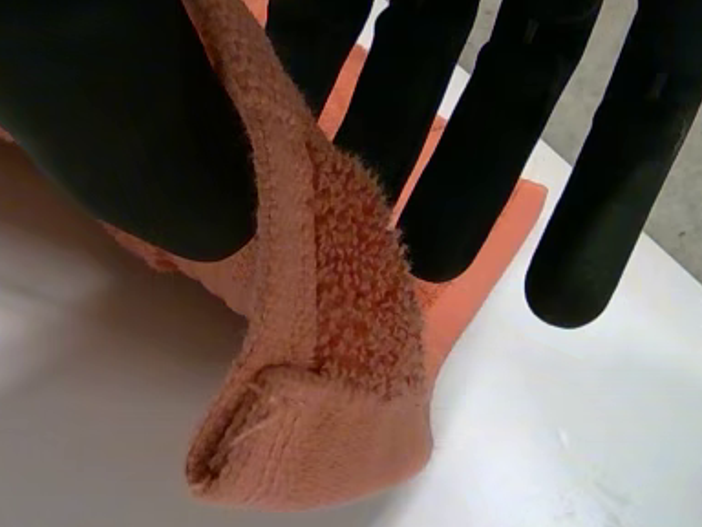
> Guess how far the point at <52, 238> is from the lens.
18.0 centimeters.
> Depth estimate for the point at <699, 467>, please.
30.8 centimeters.
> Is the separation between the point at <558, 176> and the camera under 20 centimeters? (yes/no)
No.
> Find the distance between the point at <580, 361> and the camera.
30.8 centimeters.
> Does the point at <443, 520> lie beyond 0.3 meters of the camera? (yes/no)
No.
